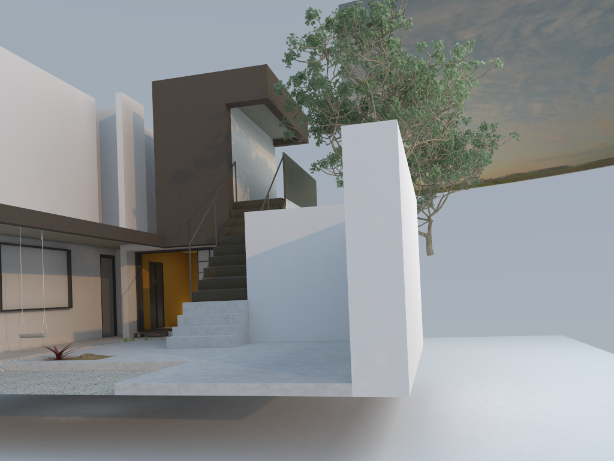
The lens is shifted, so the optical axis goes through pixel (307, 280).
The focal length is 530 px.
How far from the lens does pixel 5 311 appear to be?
32.5 ft

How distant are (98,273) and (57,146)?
3.01m

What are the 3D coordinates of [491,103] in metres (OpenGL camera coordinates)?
(7.19, 6.90, -20.64)

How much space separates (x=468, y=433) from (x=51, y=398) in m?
6.71

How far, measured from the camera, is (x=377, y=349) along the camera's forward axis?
14.9ft

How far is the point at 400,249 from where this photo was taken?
4.50 m

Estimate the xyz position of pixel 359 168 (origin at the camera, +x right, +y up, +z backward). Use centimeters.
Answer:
(46, 97, -459)

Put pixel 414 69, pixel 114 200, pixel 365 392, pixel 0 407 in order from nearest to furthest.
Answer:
pixel 365 392
pixel 0 407
pixel 414 69
pixel 114 200

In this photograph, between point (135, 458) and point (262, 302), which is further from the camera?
point (262, 302)

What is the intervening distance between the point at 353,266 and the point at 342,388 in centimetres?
106

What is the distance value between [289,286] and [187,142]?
191 inches

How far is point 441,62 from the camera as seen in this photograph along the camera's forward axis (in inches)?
358

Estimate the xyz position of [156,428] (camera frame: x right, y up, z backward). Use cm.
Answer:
(-180, -178, -636)

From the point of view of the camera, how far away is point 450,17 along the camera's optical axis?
21.5 metres

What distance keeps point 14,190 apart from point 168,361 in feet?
19.4

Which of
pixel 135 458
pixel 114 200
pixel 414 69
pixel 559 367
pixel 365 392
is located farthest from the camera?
pixel 114 200

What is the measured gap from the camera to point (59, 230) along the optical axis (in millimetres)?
8596

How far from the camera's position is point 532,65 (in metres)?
19.7

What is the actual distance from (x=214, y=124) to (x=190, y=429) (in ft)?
24.4

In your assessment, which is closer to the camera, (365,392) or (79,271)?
(365,392)

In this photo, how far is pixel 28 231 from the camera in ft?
31.4

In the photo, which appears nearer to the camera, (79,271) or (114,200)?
(79,271)

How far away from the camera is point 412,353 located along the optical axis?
5.29 meters
